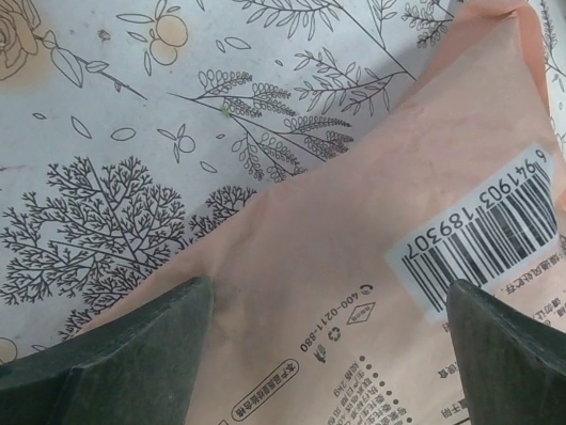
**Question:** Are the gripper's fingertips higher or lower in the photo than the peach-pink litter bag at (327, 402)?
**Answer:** higher

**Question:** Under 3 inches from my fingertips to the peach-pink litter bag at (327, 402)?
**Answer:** yep

